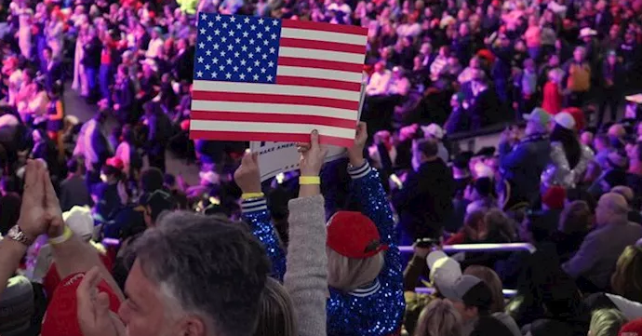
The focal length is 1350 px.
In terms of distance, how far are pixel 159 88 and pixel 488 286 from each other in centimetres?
1267

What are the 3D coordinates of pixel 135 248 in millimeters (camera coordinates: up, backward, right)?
(-175, -2921, -405)

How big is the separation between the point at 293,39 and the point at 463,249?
4.40m

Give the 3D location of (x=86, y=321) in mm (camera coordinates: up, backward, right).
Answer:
(-317, -2760, -483)

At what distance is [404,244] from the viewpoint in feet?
37.8

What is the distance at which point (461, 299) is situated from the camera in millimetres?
6359

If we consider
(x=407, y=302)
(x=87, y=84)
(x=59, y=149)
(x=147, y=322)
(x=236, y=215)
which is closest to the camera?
(x=147, y=322)

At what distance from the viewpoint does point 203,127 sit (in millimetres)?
5129

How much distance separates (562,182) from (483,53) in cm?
638

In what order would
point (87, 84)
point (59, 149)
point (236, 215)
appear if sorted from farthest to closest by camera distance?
1. point (87, 84)
2. point (59, 149)
3. point (236, 215)

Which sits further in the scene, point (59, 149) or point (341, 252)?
point (59, 149)

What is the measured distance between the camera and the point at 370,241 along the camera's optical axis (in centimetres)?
428

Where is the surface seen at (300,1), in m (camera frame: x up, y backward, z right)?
(2.89, -23.30, -0.36)

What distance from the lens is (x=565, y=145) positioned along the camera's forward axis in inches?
520

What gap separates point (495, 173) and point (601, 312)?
338 inches

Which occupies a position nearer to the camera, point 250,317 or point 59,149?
point 250,317

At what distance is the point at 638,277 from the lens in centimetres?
668

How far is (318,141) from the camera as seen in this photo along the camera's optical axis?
15.8ft

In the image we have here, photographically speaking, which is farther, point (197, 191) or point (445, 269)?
point (197, 191)

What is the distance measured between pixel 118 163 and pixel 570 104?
6.15 m

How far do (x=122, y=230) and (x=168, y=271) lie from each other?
24.9 ft

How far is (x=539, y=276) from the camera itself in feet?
22.0

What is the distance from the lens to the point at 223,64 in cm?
520
